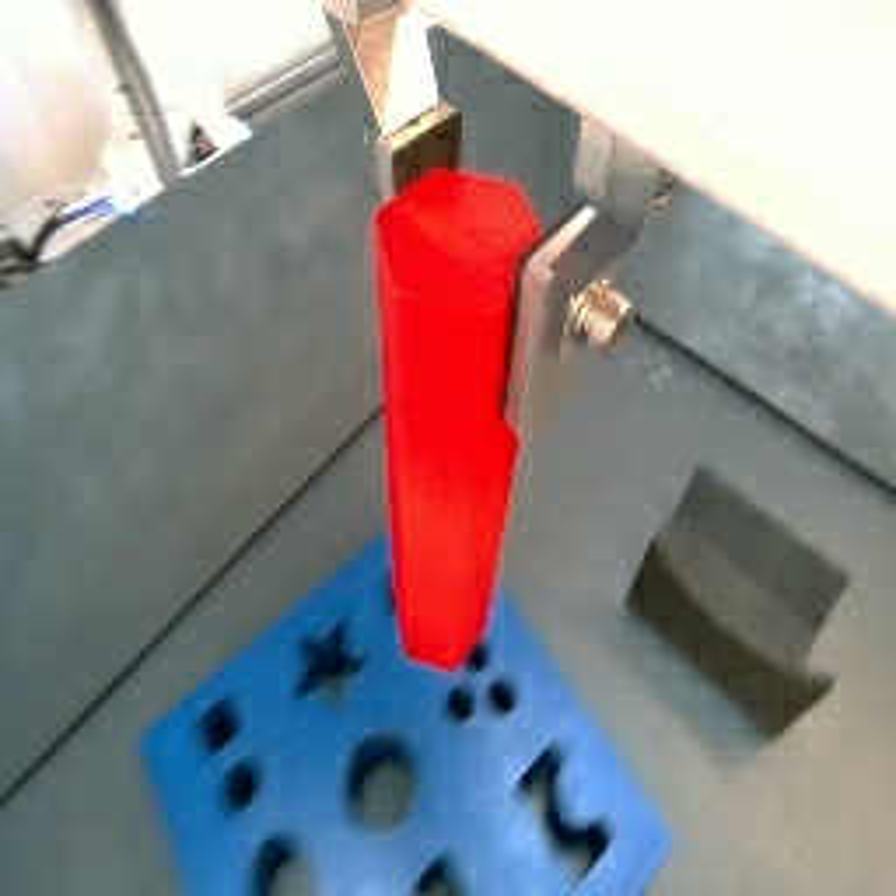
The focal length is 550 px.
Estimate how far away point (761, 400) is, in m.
0.52
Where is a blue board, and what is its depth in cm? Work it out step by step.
Position in the image: (323, 757)
Edge pixels: (162, 719), (589, 719)
Span in pixels = 589 - 162 = 427 px
Physical span: about 26.6 cm
Distance from the camera = focal length * physical span / span in pixels = 550 * 26.6 / 427 = 34.3 cm
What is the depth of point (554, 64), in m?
0.08
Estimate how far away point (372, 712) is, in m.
0.34
